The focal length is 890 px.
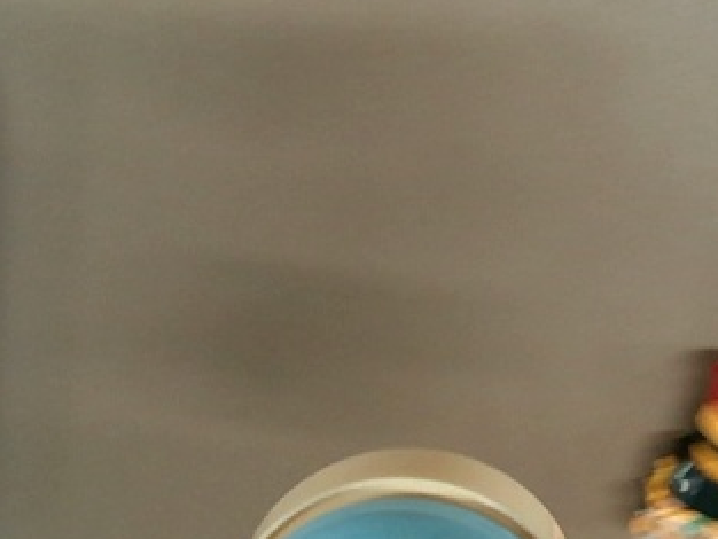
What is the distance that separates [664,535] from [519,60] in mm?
176

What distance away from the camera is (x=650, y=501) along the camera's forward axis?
0.316 m

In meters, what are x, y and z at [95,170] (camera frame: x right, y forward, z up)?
(-0.097, 0.342, 0.036)

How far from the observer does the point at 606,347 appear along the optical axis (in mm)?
319

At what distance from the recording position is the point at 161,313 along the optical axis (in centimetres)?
35.3

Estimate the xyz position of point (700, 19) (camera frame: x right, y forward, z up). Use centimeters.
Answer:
(11.2, 28.2, 8.2)

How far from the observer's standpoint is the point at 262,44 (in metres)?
0.316

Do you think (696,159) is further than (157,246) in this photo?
No

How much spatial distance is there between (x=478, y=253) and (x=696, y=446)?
0.343 ft

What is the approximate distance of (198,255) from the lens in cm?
34.3

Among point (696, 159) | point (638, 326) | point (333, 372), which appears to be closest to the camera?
point (696, 159)

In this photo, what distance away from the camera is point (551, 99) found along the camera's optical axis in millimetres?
300

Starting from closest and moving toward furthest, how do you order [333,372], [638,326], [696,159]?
[696,159]
[638,326]
[333,372]

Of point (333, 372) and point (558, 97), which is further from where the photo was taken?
point (333, 372)

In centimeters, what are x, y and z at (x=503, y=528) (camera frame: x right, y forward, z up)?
(2.2, 13.5, -4.0)

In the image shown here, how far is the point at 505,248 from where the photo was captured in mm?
317

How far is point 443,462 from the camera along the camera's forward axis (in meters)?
0.150

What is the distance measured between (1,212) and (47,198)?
0.067 ft

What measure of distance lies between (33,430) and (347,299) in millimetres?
148

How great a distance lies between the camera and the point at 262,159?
1.073 ft

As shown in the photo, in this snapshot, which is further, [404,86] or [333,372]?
[333,372]

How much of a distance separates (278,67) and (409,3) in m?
0.051

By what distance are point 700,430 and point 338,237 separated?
150 mm
